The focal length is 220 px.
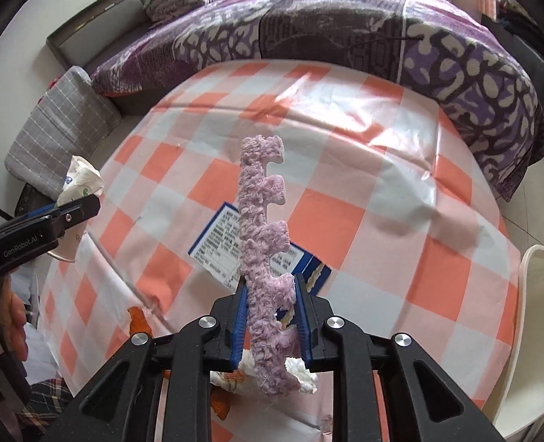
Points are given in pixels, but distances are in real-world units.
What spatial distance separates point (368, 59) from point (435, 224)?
283 millimetres

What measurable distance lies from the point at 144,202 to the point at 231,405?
24.1 centimetres

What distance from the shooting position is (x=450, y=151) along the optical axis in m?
0.185

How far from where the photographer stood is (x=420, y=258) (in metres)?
0.145

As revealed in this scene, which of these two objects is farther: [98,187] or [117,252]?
[117,252]

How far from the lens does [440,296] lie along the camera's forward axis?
0.424ft

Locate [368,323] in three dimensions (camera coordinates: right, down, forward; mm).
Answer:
(70, 74, 139)

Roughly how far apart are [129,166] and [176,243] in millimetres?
181

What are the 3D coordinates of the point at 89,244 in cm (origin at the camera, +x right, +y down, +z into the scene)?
(-26.8, 3.2, 24.6)

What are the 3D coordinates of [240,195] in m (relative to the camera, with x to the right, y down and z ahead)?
(-0.018, -0.014, 0.124)

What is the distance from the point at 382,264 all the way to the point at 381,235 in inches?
0.94

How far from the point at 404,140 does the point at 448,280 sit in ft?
0.473

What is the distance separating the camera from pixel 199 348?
2.38 inches

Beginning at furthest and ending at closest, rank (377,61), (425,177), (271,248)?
(377,61)
(425,177)
(271,248)

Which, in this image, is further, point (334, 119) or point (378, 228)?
point (334, 119)

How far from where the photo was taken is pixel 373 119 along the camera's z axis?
0.210m

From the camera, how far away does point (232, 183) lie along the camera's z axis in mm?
220

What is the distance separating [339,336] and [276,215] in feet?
0.444

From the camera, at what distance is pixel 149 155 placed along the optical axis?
0.280 meters

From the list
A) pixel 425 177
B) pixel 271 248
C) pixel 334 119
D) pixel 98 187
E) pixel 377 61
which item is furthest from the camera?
pixel 377 61

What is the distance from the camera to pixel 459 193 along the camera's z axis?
0.545ft

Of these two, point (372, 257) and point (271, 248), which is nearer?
point (271, 248)

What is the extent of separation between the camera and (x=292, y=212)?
0.627 ft
